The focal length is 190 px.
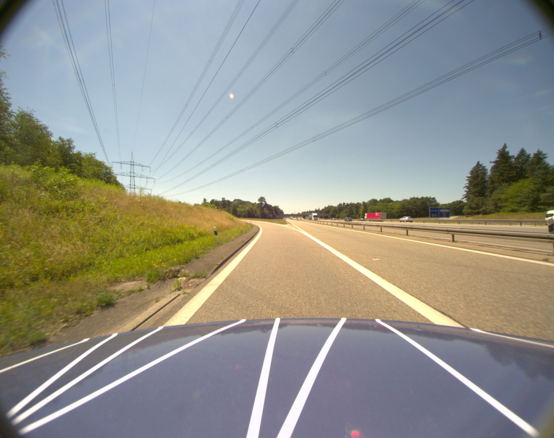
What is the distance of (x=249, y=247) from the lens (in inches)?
451

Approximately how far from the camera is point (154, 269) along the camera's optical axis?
5.52 metres

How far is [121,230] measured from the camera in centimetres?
815

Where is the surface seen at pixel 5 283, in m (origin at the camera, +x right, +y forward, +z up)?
(-5.13, 3.66, -1.16)

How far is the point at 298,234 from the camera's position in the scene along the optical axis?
20997 mm

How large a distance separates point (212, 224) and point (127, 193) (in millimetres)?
6597

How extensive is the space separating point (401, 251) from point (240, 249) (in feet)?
26.2

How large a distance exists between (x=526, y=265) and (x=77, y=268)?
43.5 ft

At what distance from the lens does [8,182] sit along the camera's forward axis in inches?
269

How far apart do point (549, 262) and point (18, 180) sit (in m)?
20.4

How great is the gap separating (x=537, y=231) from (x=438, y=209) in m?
75.0

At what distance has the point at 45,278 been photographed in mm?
4187

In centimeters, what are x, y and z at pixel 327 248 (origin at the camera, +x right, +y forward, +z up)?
(274, 1084, -152)

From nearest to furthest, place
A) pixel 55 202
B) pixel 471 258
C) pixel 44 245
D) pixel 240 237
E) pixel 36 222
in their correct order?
pixel 44 245 < pixel 36 222 < pixel 471 258 < pixel 55 202 < pixel 240 237

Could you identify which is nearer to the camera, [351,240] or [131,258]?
[131,258]

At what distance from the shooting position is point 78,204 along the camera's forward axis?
28.4 ft

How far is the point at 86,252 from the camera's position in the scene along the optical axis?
604 centimetres

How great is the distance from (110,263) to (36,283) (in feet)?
4.89

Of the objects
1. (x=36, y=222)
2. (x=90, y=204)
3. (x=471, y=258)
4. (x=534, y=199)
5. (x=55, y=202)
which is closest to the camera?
(x=36, y=222)

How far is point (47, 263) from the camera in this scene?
4.77 meters

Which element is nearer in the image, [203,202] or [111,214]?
[111,214]

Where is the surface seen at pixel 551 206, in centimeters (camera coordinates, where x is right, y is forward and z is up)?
(8743, 6228, 460)

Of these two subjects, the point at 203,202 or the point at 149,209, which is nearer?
the point at 149,209
